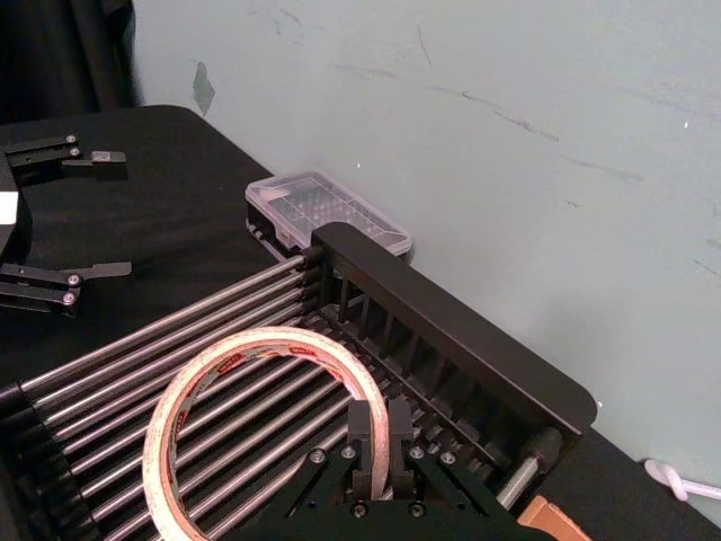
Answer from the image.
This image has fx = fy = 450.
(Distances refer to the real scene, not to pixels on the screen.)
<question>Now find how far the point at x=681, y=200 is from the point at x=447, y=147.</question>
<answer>I get 6.6 inches.</answer>
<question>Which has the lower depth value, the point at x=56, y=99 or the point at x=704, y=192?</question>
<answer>The point at x=704, y=192 is nearer the lens.</answer>
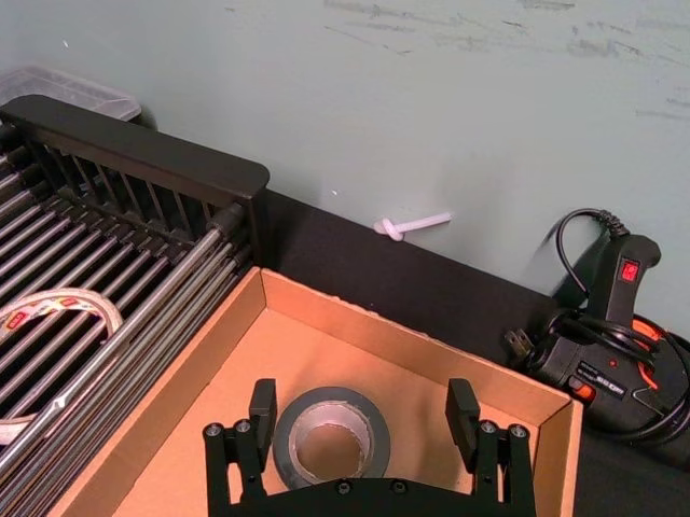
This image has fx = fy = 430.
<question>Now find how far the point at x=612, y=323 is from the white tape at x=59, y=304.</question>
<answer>I get 13.2 inches.</answer>
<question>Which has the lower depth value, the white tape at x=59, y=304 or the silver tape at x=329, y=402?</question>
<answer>The silver tape is nearer the lens.</answer>
